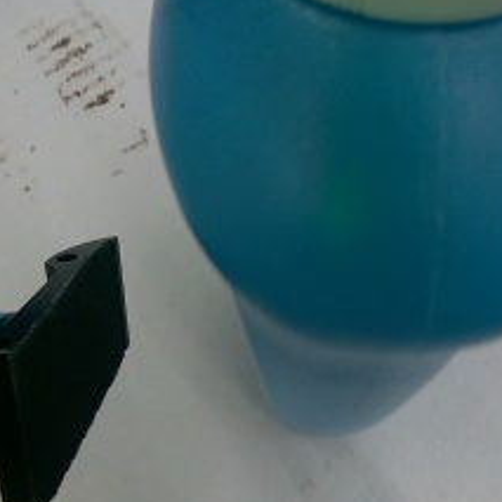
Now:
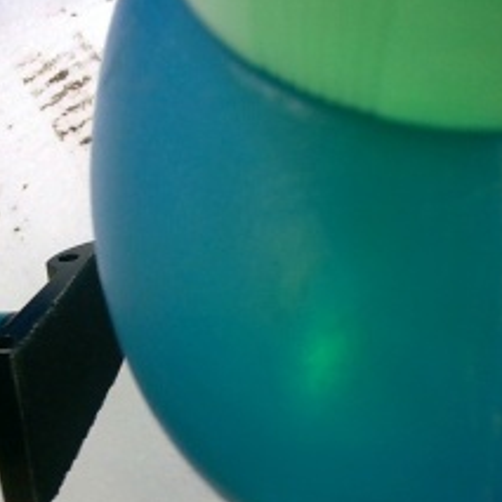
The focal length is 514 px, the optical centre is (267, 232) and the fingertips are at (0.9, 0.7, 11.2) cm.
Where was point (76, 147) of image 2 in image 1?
[81, 110]
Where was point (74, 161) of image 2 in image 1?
[79, 125]
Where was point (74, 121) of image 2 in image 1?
[78, 86]
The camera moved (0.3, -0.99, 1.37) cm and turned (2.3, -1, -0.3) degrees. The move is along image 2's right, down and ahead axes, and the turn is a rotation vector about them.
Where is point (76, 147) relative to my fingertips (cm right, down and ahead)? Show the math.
Same point in image 1: (81, 110)
Lens distortion: small
Corrected for the turn = (81, 110) rotated by (-2.3, 1, 0.3) degrees = (93, 131)
Shift in x = 93 − 76 = 17 px
Pixels from centre = 93 − 267 = -174 px
Depth = (focal length × move right − pixels from centre × move ahead) / shift = (514 × 0.3 − (-174) × 1.37) / 17 = (154.2 − (-238.38)) / 17 = 392.58 / 17 = 23.1 cm
Right of the camera = (x − centre x) × depth / focal length = (76 − 267) × 23.1 / 514 = -8.6 cm
Down from the camera = (y − centre y) × depth / focal length = (147 − 232) × 23.1 / 514 = -3.8 cm
From the fingertips = (right, down, depth) − fingertips = (-8.6, -3.8, 23.1) − (0.9, 0.7, 11.2) = (-9.5, -4.5, 11.9) cm
Would the fingertips close on that exact spot? no
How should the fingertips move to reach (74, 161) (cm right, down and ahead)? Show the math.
Same point in image 1: (79, 125)
Lens distortion: small
Corrected for the turn = (79, 125) rotated by (-2.3, 1, 0.3) degrees = (91, 146)
Shift in x = 91 − 74 = 17 px
Pixels from centre = 91 − 267 = -176 px
Depth = (focal length × move right − pixels from centre × move ahead) / shift = (514 × 0.3 − (-176) × 1.37) / 17 = (154.2 − (-241.12)) / 17 = 395.32 / 17 = 23.3 cm
Right of the camera = (x − centre x) × depth / focal length = (74 − 267) × 23.3 / 514 = -8.7 cm
Down from the camera = (y − centre y) × depth / focal length = (161 − 232) × 23.3 / 514 = -3.2 cm
From the fingertips = (right, down, depth) − fingertips = (-8.7, -3.2, 23.3) − (0.9, 0.7, 11.2) = (-9.6, -3.9, 12.1) cm
Would the fingertips close on that exact spot? no
